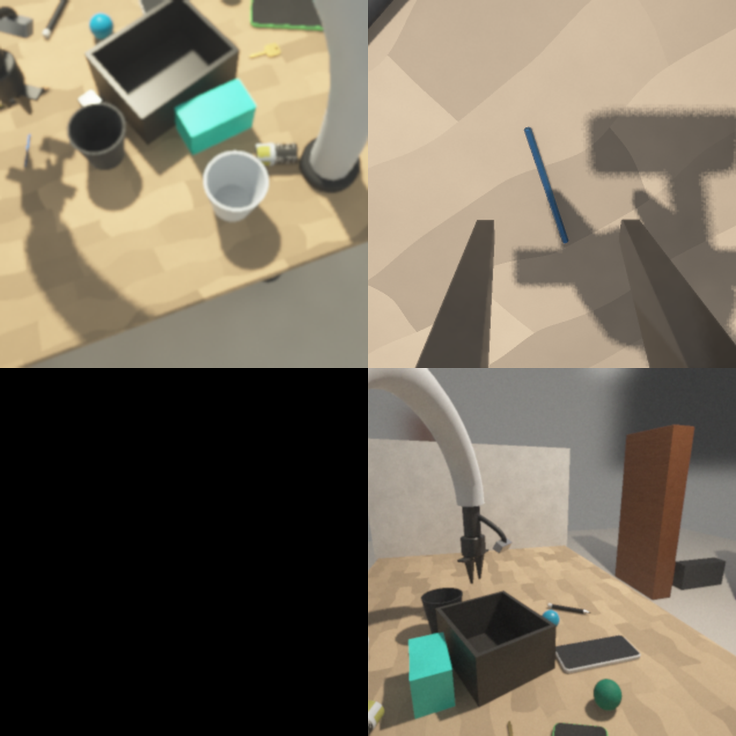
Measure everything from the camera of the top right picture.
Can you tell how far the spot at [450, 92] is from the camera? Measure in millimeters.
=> Close to 163 mm.
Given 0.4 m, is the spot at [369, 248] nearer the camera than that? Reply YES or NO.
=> YES
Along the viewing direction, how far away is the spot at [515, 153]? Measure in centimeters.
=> It's 17.8 cm away.
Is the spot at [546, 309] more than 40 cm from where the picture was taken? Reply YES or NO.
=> NO
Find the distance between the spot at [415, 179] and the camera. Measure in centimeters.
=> Depth: 18.2 cm.
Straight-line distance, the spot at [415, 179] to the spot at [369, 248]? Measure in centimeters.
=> Approximately 4.3 cm.
